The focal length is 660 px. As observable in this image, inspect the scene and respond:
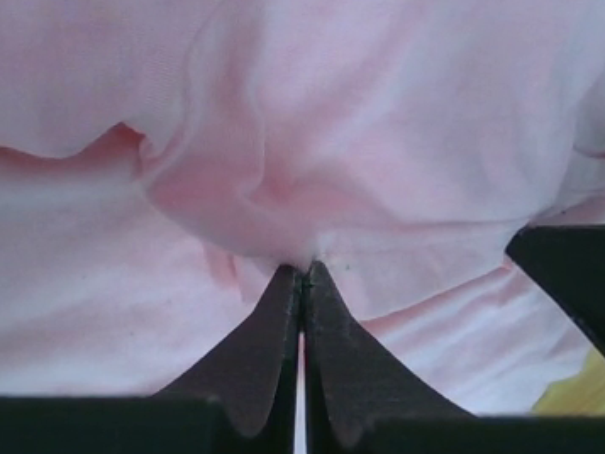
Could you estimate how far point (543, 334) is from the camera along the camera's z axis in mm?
307

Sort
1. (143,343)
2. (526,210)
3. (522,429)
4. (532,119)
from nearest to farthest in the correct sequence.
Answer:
1. (522,429)
2. (143,343)
3. (532,119)
4. (526,210)

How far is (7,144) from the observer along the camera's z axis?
0.13 meters

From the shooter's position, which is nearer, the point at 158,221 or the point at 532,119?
the point at 158,221

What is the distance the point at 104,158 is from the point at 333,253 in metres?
0.08

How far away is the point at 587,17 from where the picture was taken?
20.6cm

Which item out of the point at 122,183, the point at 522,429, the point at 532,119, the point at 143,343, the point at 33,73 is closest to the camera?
the point at 522,429

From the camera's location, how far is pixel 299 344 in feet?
0.34

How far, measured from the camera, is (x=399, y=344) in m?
0.25

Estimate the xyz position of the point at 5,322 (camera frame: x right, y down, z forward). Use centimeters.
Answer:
(-6.8, 2.2, 15.2)

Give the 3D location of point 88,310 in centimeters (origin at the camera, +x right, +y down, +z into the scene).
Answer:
(-5.2, 2.0, 16.4)

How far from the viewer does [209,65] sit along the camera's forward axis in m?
0.14

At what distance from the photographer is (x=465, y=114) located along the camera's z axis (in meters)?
0.20

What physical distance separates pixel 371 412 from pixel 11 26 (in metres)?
0.10

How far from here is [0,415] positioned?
0.03 metres

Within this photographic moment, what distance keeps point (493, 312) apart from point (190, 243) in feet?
0.50

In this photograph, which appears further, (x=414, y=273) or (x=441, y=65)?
(x=414, y=273)

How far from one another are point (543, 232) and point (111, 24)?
18.1cm

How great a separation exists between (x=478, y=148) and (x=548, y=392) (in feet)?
0.70

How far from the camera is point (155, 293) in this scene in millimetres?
173

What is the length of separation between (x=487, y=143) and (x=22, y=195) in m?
0.14

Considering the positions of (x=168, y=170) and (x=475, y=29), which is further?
(x=475, y=29)

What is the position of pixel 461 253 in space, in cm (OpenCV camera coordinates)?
(5.7, 0.9, 23.9)
